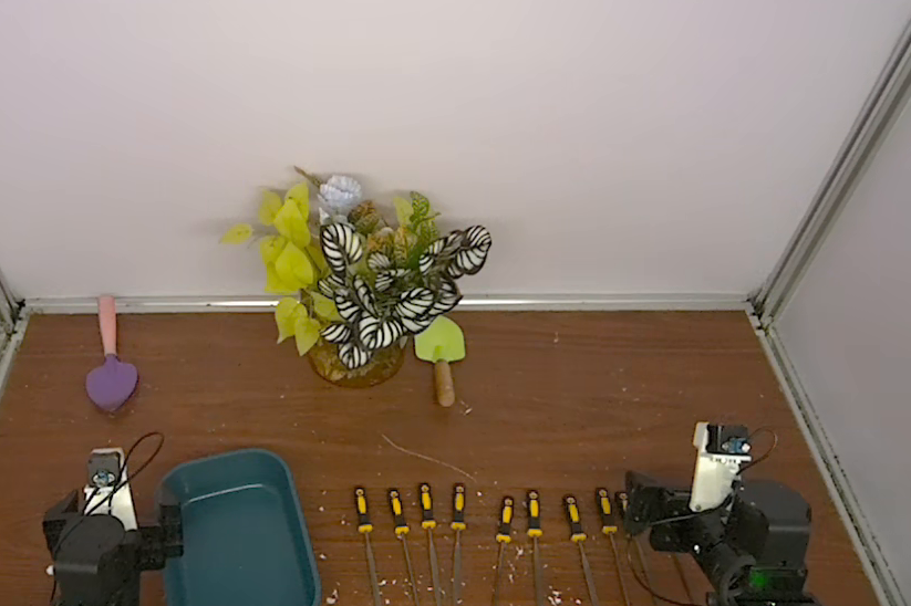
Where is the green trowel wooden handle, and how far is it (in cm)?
(444, 344), 119.3 cm
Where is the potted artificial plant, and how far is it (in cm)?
(351, 280), 90.1 cm
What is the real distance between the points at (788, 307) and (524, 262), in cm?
42.3
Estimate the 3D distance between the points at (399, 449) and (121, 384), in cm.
40.9
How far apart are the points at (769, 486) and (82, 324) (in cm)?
93.9
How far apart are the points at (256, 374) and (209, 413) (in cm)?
8.8
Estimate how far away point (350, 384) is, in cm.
113.8
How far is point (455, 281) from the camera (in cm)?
97.7
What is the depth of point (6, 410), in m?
1.13
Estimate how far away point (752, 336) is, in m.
1.21
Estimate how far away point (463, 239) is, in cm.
95.5
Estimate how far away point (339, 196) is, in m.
0.97
